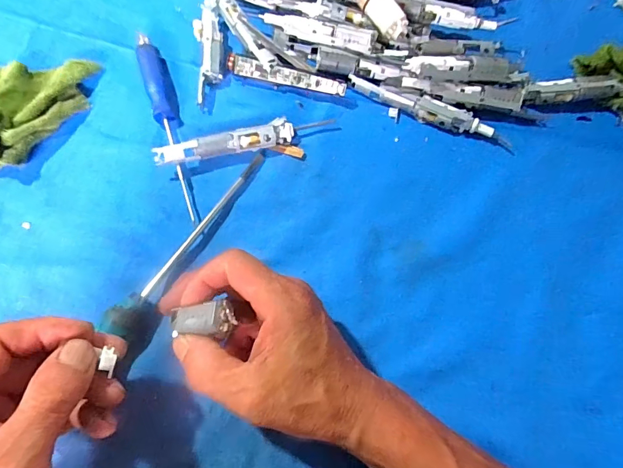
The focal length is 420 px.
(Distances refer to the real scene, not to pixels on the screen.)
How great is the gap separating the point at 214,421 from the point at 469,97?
0.33m

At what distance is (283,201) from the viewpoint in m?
0.34

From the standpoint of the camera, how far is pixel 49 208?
1.125 ft

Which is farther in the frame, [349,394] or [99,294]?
[99,294]

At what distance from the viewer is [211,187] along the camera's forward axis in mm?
354

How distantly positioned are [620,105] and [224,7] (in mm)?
368

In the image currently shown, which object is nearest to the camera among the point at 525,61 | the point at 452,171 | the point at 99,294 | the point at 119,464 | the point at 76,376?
the point at 76,376

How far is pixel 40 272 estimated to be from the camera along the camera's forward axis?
32.4 centimetres

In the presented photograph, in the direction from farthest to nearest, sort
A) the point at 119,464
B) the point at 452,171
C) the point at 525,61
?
the point at 525,61
the point at 452,171
the point at 119,464

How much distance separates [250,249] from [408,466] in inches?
7.20

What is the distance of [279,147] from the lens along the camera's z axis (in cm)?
36.3

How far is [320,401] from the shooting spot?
0.23 metres

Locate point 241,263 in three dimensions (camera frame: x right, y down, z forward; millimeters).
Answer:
(-41, 17, 249)

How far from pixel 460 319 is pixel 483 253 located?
57 millimetres

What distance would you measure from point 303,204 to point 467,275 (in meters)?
0.14

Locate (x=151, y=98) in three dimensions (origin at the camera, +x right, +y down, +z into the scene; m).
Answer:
(-0.139, -0.118, 0.366)

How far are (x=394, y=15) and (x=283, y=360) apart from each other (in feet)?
0.98

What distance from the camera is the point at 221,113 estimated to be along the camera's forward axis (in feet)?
1.23

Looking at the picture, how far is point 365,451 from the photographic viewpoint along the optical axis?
0.784 feet

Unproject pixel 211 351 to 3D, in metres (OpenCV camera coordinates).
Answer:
(-0.056, 0.066, 0.239)

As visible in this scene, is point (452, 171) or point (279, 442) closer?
point (279, 442)

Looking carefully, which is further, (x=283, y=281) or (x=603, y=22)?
(x=603, y=22)

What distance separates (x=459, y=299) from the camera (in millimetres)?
324
